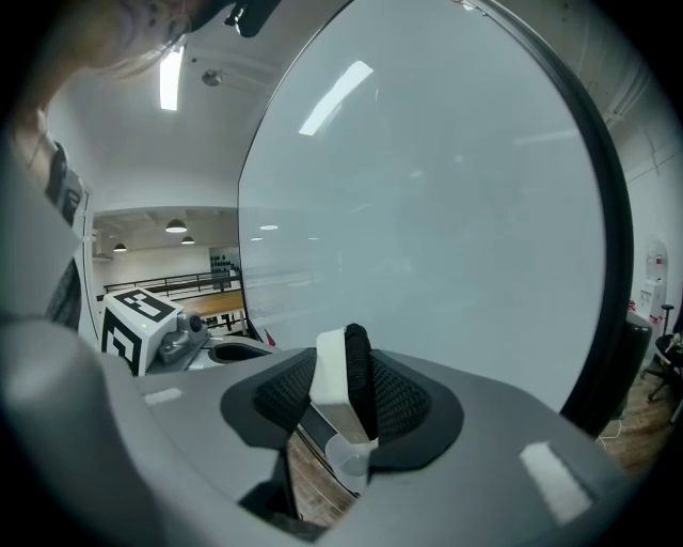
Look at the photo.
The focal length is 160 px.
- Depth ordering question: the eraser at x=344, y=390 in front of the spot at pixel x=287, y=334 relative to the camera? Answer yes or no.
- Yes
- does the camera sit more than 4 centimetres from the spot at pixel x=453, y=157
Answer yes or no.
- Yes
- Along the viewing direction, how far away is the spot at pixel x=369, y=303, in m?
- The spot at pixel x=369, y=303 sits about 0.171 metres away.
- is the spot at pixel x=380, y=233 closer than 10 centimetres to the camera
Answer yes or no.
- No
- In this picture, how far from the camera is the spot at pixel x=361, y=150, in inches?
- Somewhere near 5.9 inches.
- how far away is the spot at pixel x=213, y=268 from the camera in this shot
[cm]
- Maybe 455.4 centimetres.
